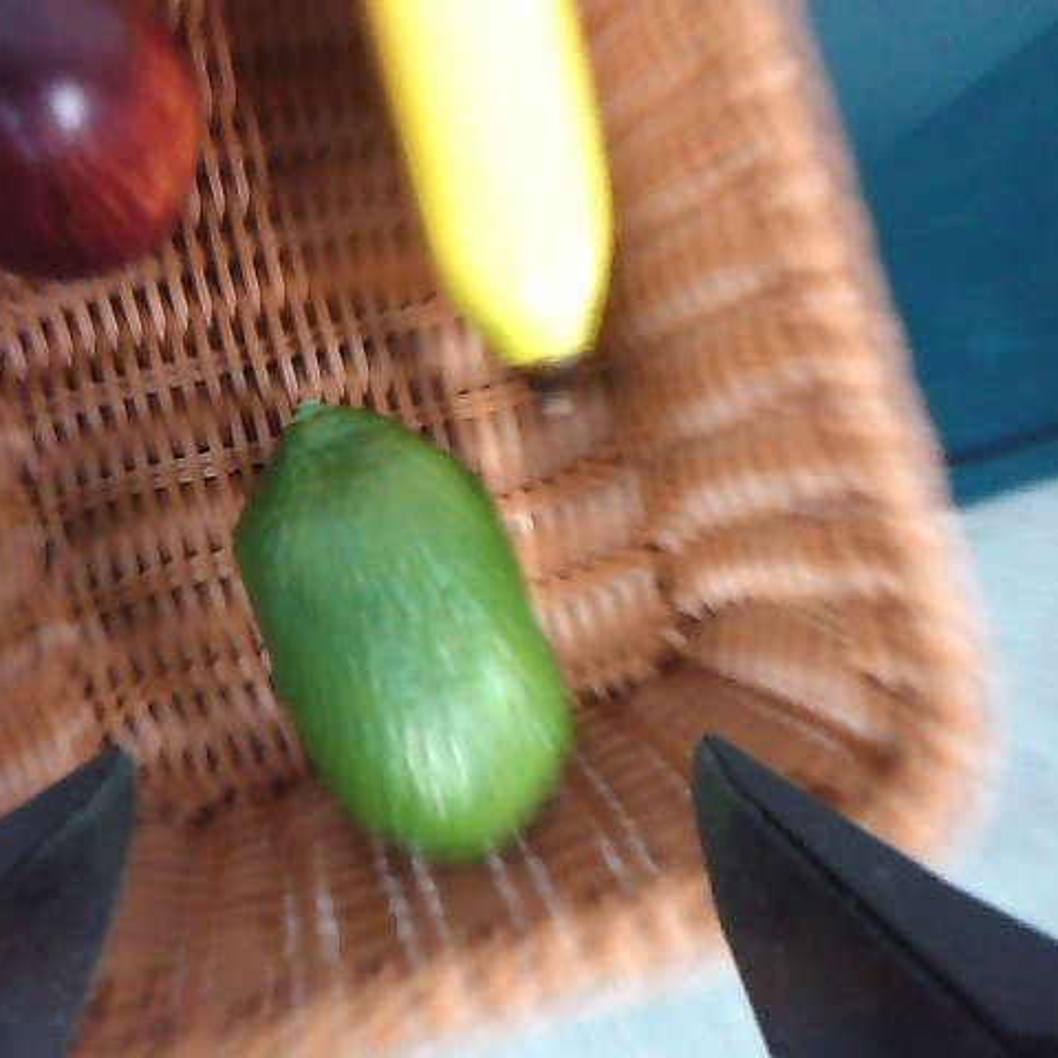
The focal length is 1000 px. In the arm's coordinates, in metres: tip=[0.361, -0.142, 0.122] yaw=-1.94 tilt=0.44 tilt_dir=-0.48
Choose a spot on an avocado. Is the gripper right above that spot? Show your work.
Avocado: at (417, 682)
Going straight down, the gripper lands at: (411, 733)
Error right in the picture ≈ 0.001 m
Error up in the picture ≈ 0.008 m
Picture right, in the arm's axes = (cos(yaw), sin(yaw)) = (cos(-1.94), sin(-1.94)) = (-0.361, -0.933)
Picture up, in the arm's axes = (-sin(yaw), cos(yaw)) = (0.933, -0.361)
Move = error right × picture right + error up × picture up = 0.001 × (-0.361, -0.933) + 0.008 × (0.933, -0.361) = (0.007, -0.004) m
New position = tip + move = (0.361, -0.142) + (0.007, -0.004) = (0.368, -0.146) m
Length of the move = √(0.007² + (-0.004)²) = 0.008 m
Lined up (within 0.02 m)? 0.008 < 0.02, so yes
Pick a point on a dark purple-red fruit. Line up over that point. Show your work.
Dark purple-red fruit: at (20, 126)
Going straight down, the gripper lands at: (411, 733)
Error right in the picture ≈ -0.063 m
Error up in the picture ≈ 0.099 m
Picture right, in the arm's axes = (cos(yaw), sin(yaw)) = (cos(-1.94), sin(-1.94)) = (-0.361, -0.933)
Picture up, in the arm's axes = (-sin(yaw), cos(yaw)) = (0.933, -0.361)
Move = error right × picture right + error up × picture up = -0.063 × (-0.361, -0.933) + 0.099 × (0.933, -0.361) = (0.115, 0.023) m
New position = tip + move = (0.361, -0.142) + (0.115, 0.023) = (0.476, -0.119) m
Length of the move = √(0.115² + 0.023²) = 0.117 m
Lined up to begin with (within 0.02 m)? 0.117 ≥ 0.02, so no
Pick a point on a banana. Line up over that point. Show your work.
Banana: at (486, 78)
Going straight down, the gripper lands at: (411, 733)
Error right in the picture ≈ 0.015 m
Error up in the picture ≈ 0.116 m
Picture right, in the arm's axes = (cos(yaw), sin(yaw)) = (cos(-1.94), sin(-1.94)) = (-0.361, -0.933)
Picture up, in the arm's axes = (-sin(yaw), cos(yaw)) = (0.933, -0.361)
Move = error right × picture right + error up × picture up = 0.015 × (-0.361, -0.933) + 0.116 × (0.933, -0.361) = (0.103, -0.056) m
New position = tip + move = (0.361, -0.142) + (0.103, -0.056) = (0.464, -0.198) m
Length of the move = √(0.103² + (-0.056)²) = 0.117 m
Lined up to begin with (within 0.02 m)? 0.117 ≥ 0.02, so no
